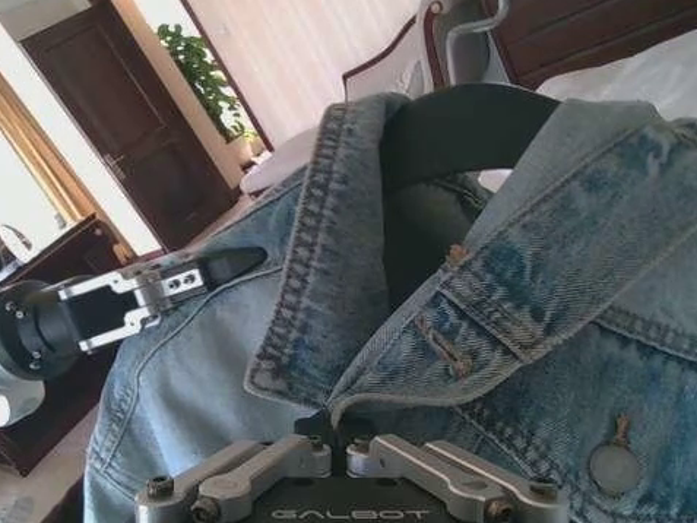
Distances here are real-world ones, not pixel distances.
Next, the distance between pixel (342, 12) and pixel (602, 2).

66.8 inches.

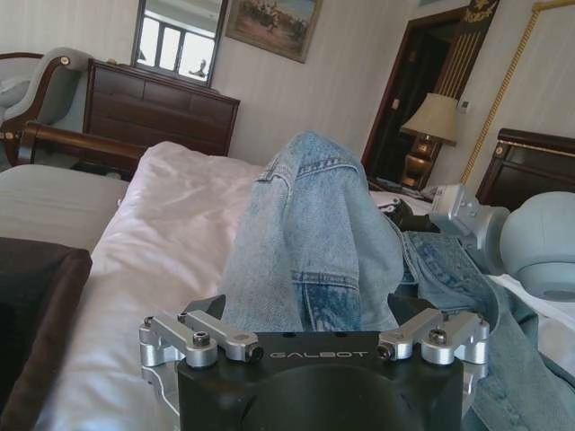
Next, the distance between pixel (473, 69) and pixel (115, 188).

104.7 inches.

